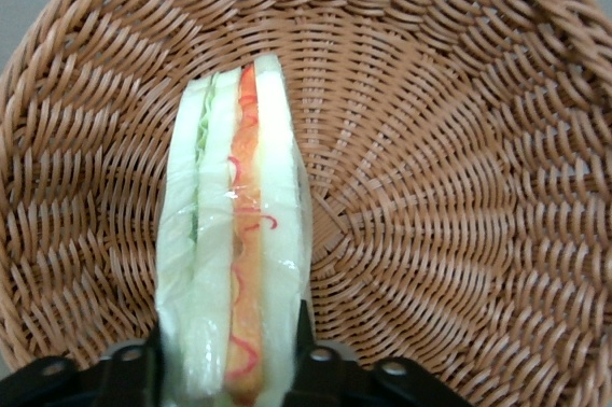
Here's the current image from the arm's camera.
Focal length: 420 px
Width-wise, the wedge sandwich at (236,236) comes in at 0.054m.
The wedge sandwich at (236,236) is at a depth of 0.140m.
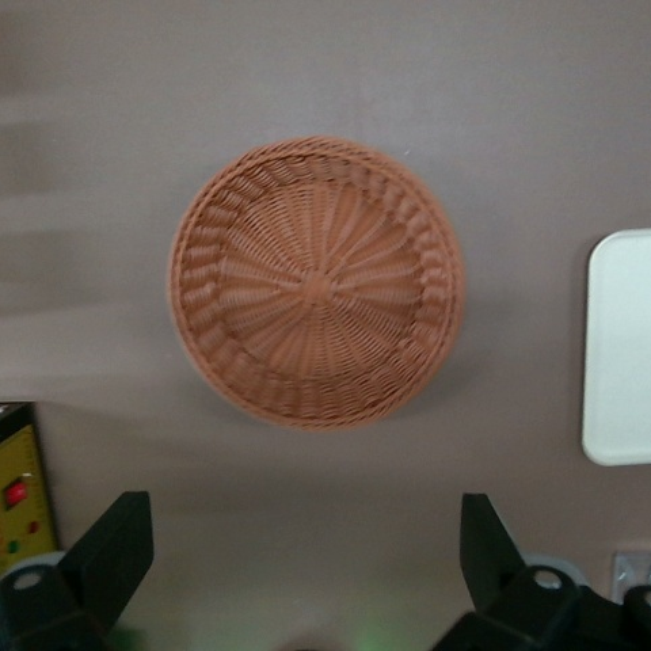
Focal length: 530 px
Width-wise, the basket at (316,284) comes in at 0.294m.
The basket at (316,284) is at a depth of 0.561m.
